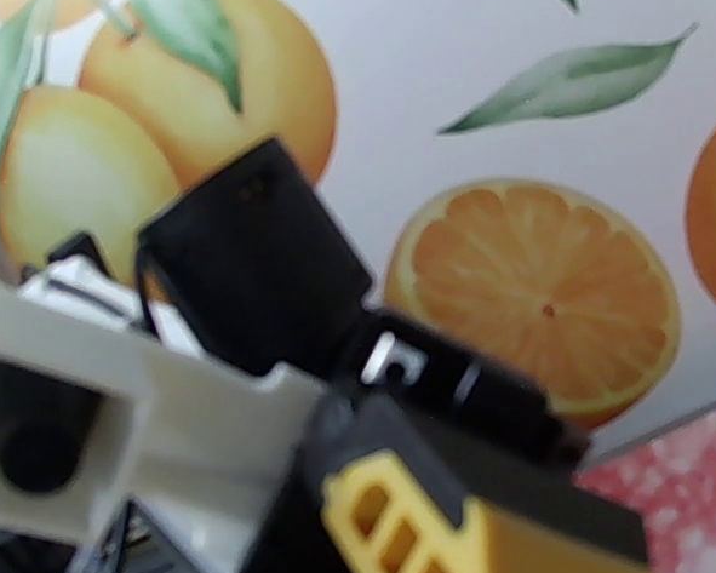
(1) the depth at the spot at 408,233? [centimetres]
Solution: 75.2 cm
(2) Roughly how far is the spot at 53,469 from the spot at 496,368 in the actual scene? [centimetres]
Solution: 9.5 cm
(3) Is the spot at 336,64 farther from the camera than the spot at 99,362, or is it the other way around?
Solution: the spot at 336,64
